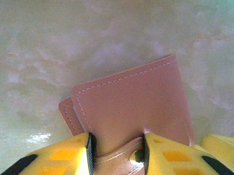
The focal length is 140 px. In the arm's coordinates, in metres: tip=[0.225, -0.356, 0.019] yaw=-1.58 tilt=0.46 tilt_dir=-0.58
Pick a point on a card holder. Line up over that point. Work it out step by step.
Card holder: at (135, 105)
Spot straight below the gripper: (118, 132)
Offset right in the image ≈ 0.009 m
Offset up in the image ≈ 0.019 m
Image right, in the arm's axes = (cos(yaw), sin(yaw)) = (cos(-1.58), sin(-1.58)) = (-0.009, -1.000)
Image up, in the arm's axes = (-sin(yaw), cos(yaw)) = (1.000, -0.009)
Move = offset right * image right + offset up * image up = 0.009 * (-0.009, -1.000) + 0.019 * (1.000, -0.009) = (0.019, -0.009) m
New position = tip + move = (0.225, -0.356) + (0.019, -0.009) = (0.244, -0.365) m
Distance to move = sqrt(0.019^2 + (-0.009)^2) = 0.021 m
Lined up before moving (within 0.02 m)? 0.021 >= 0.02, so no
